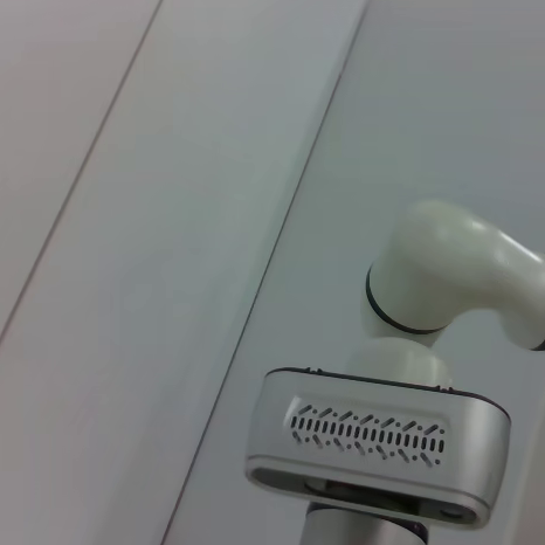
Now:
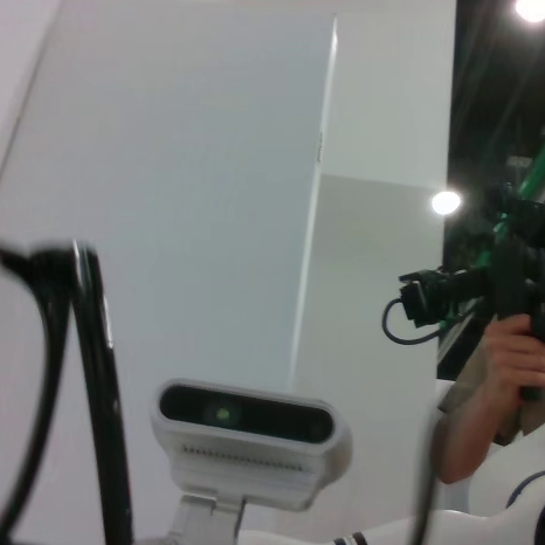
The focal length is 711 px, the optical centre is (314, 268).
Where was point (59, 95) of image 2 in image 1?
[372, 54]
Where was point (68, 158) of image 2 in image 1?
[376, 111]
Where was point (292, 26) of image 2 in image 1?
out of view
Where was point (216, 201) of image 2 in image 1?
[506, 152]
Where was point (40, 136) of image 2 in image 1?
[354, 91]
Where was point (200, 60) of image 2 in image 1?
[504, 16]
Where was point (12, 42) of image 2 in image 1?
[338, 8]
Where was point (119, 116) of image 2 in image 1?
[423, 72]
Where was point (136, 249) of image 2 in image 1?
[427, 194]
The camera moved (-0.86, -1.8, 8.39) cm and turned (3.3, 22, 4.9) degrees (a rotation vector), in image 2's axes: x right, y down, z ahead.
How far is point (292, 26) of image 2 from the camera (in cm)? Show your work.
In image 1: out of view, so can't triangulate
Estimated depth ≈ 97.2 cm
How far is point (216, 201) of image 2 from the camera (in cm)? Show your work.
In image 1: (506, 152)
Lens distortion: small
Without the rotation = (506, 152) rotated by (-3.3, -22, -4.9) degrees = (219, 193)
Shift in y = 193 − 201 = -8 px, too small to triangulate
Estimated depth ≈ 86.6 cm
